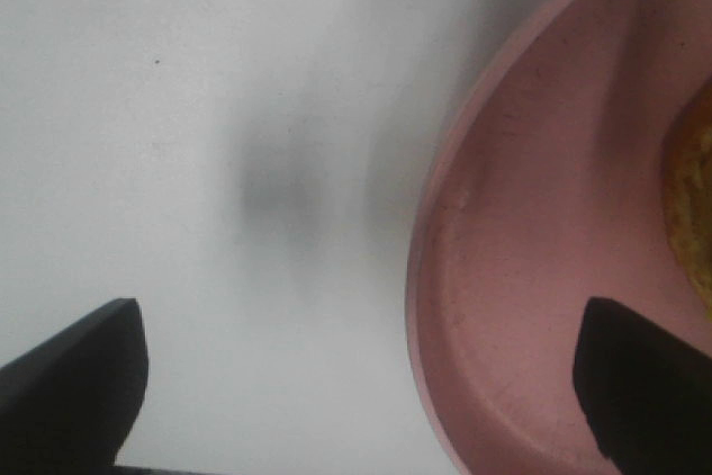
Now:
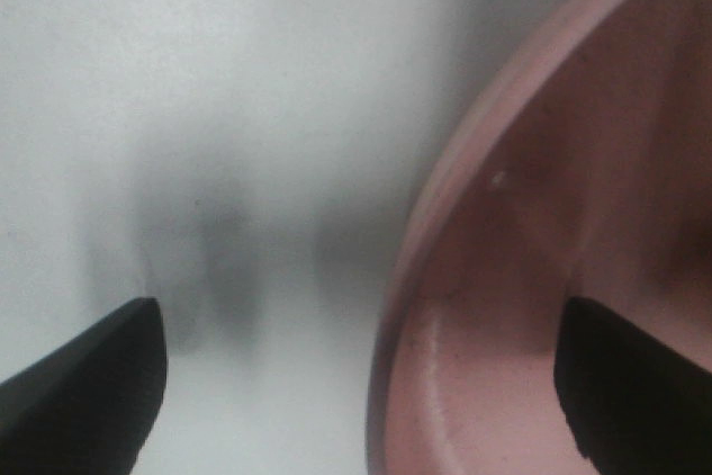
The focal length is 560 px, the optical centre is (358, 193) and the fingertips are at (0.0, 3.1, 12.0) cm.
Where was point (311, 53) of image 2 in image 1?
[380, 26]
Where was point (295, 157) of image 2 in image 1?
[361, 99]
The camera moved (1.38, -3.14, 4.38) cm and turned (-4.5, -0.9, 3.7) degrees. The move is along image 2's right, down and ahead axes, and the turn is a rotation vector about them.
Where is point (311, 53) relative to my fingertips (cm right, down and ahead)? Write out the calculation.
In image 1: (380, 26)
Lens distortion: small
Without the rotation = (380, 26) rotated by (4.5, 0.9, -3.7) degrees = (377, -25)
Disparity in y = -25 - 53 = -78 px
Pixels from centre = -25 - 193 = -218 px
Depth = (focal length × move down - pixels from centre × move ahead) / disparity = (560 × (-3.14) - (-218) × 4.38) / (-78) = (-1758.4 - (-954.84)) / (-78) = -803.56 / (-78) = 10.3 cm
Right of the camera = (x - centre x) × depth / focal length = (311 - 358) × 10.3 / 560 = -0.9 cm
Down from the camera = (y - centre y) × depth / focal length = (53 - 193) × 10.3 / 560 = -2.6 cm
Offset = (right, down, depth) - fingertips = (-0.9, -2.6, 10.3) - (0.0, 3.1, 12.0) = (-0.9, -5.7, -1.7) cm
Between the fingers? no
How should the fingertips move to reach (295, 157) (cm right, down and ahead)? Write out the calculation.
In image 1: (361, 99)
Lens distortion: small
Without the rotation = (361, 99) rotated by (4.5, 0.9, -3.7) degrees = (362, 53)
Disparity in y = 53 - 157 = -104 px
Pixels from centre = 53 - 193 = -140 px
Depth = (focal length × move down - pixels from centre × move ahead) / disparity = (560 × (-3.14) - (-140) × 4.38) / (-104) = (-1758.4 - (-613.2)) / (-104) = -1145.2 / (-104) = 11.0 cm
Right of the camera = (x - centre x) × depth / focal length = (295 - 358) × 11.0 / 560 = -1.2 cm
Down from the camera = (y - centre y) × depth / focal length = (157 - 193) × 11.0 / 560 = -0.7 cm
Offset = (right, down, depth) - fingertips = (-1.2, -0.7, 11.0) - (0.0, 3.1, 12.0) = (-1.2, -3.8, -1.0) cm
Between the fingers? no
